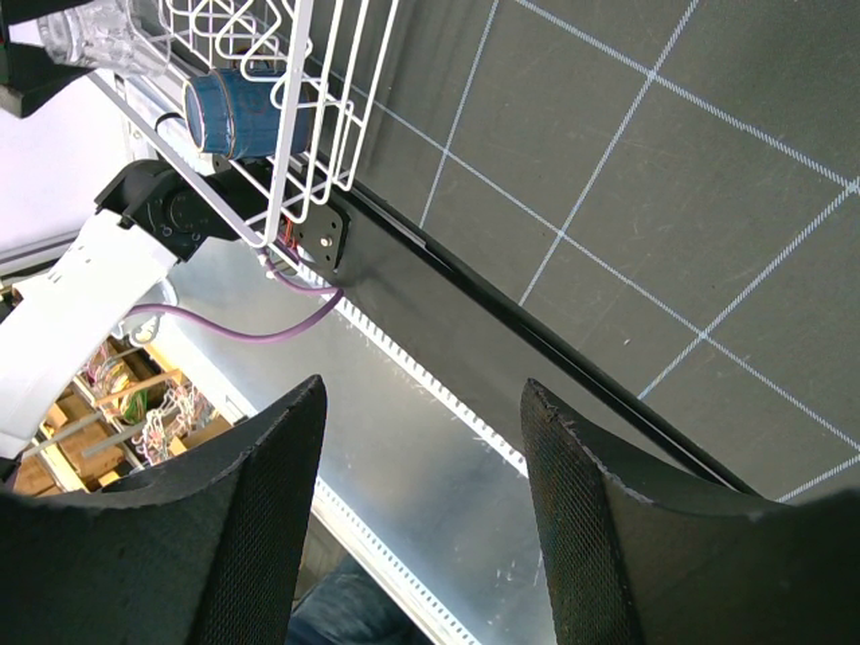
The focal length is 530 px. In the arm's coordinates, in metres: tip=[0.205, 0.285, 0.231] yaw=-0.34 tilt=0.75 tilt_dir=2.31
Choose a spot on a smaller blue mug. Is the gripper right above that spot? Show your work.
Smaller blue mug: pixel (226, 110)
Going straight down, the gripper lands at: (676, 199)
Error right in the image ~ -0.288 m
Error up in the image ~ 0.026 m
Image right, in the arm's axes = (cos(yaw), sin(yaw)) = (cos(-0.34), sin(-0.34)) = (0.943, -0.333)
Image up, in the arm's axes = (-sin(yaw), cos(yaw)) = (0.333, 0.943)
Move = error right * image right + error up * image up = -0.288 * (0.943, -0.333) + 0.026 * (0.333, 0.943) = (-0.263, 0.120) m
Target = tip + move = (0.205, 0.285) + (-0.263, 0.120) = (-0.058, 0.405) m
Distance to move = sqrt((-0.263)**2 + 0.120**2) = 0.289 m
Lined up (within 0.02 m)? 0.289 >= 0.02, so no
